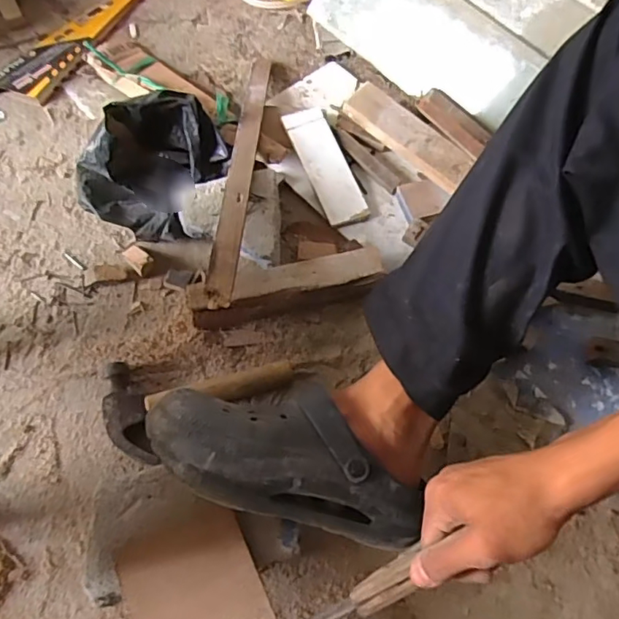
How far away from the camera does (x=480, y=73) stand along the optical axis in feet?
2.585

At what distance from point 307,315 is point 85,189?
323mm

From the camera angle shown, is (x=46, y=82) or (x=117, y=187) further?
(x=46, y=82)

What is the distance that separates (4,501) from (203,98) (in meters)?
0.580

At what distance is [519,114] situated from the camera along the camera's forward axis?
18.97 inches

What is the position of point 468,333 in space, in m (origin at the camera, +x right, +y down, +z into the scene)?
(0.137, 0.021, 0.472)

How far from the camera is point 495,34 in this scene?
755mm

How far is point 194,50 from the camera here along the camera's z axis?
86.3cm

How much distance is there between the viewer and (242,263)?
0.717m

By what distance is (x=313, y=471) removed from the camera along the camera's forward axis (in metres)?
0.456

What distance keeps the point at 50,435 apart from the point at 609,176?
0.604m

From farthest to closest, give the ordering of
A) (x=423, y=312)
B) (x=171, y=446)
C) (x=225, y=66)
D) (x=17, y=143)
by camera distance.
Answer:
(x=225, y=66) > (x=17, y=143) > (x=423, y=312) > (x=171, y=446)

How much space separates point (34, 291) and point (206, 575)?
1.346 feet

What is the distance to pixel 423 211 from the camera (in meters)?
0.749

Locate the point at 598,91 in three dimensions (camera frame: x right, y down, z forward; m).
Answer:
(0.223, -0.168, 0.421)

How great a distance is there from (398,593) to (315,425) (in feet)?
0.481

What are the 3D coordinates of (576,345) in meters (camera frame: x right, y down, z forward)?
(0.334, 0.045, 0.682)

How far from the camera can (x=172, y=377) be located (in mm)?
644

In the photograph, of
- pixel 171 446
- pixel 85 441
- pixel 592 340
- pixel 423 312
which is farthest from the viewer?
pixel 592 340

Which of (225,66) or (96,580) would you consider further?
(225,66)

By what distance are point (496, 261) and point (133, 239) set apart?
0.461 meters

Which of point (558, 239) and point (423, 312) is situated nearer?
point (558, 239)

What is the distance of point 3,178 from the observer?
2.426ft
